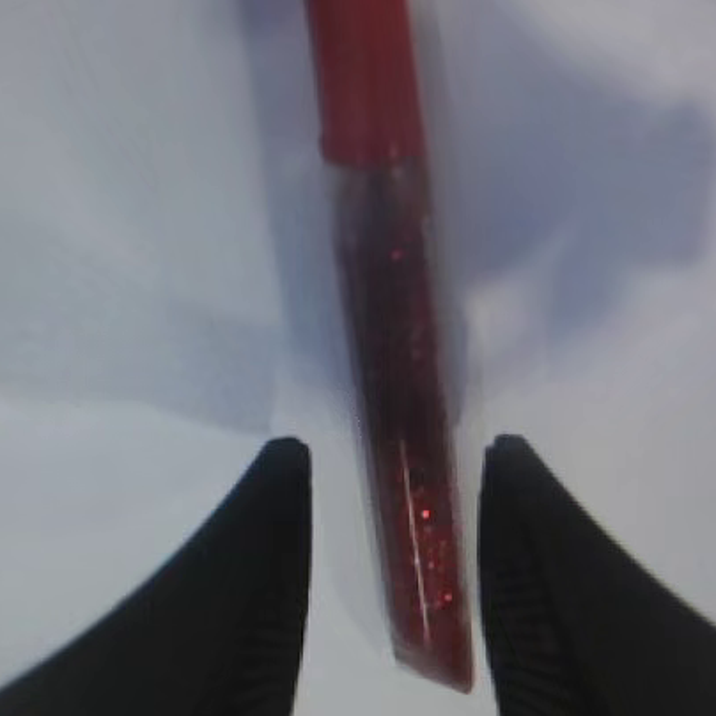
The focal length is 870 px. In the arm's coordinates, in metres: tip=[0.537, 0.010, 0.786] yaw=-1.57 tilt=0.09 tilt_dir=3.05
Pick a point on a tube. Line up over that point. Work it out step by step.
Tube: at (376, 279)
Going straight down, the gripper lands at: (398, 433)
Gap right in the picture ≈ -0.003 m
Gap up in the picture ≈ 0.025 m
Picture right, in the arm's axes = (cos(yaw), sin(yaw)) = (cos(-1.57), sin(-1.57)) = (0.001, -1.000)
Picture up, in the arm's axes = (-sin(yaw), cos(yaw)) = (1.000, 0.001)
Move = gap right × picture right + gap up × picture up = -0.003 × (0.001, -1.000) + 0.025 × (1.000, 0.001) = (0.025, 0.003) m
Goal = tip + move = (0.537, 0.010) + (0.025, 0.003) = (0.562, 0.013) m
Length of the move = √(0.025² + 0.003²) = 0.025 m
Lined up before the move (within 0.02 m)? 0.025 ≥ 0.02, so no
